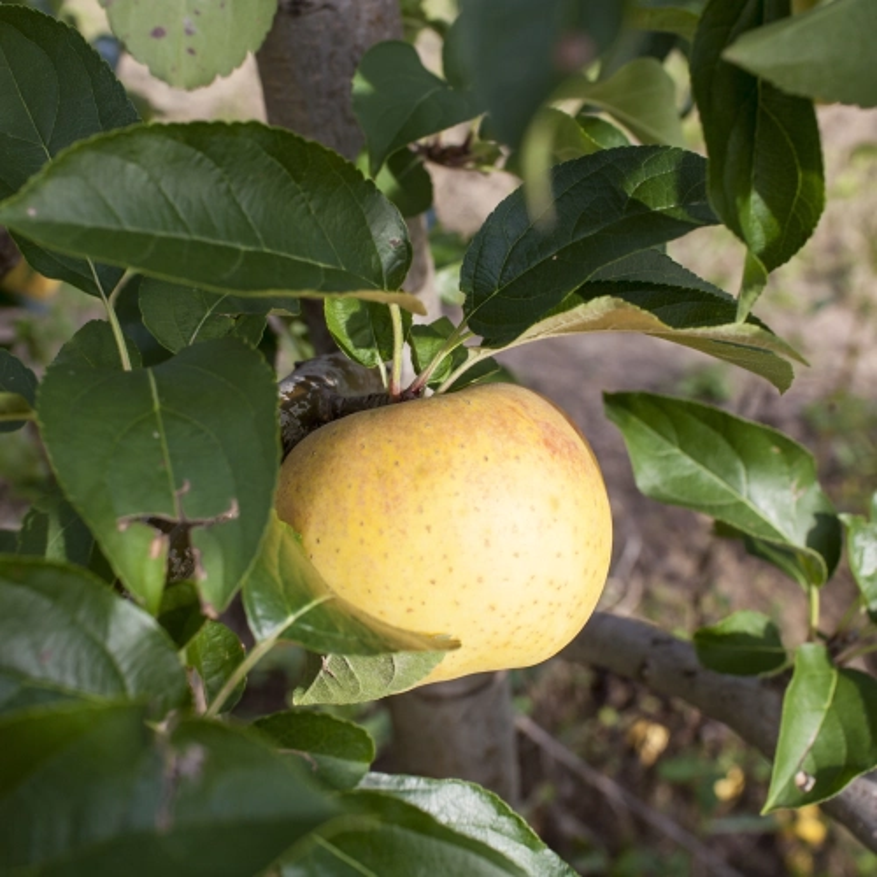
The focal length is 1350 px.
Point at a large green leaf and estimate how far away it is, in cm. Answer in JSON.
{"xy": [667, 316], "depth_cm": 31.2}
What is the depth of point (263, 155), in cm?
27.6
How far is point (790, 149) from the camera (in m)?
0.270
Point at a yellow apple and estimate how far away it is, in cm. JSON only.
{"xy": [456, 521], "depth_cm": 29.4}
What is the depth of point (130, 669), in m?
0.251
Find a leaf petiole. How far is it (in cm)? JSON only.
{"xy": [258, 656], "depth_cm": 27.6}
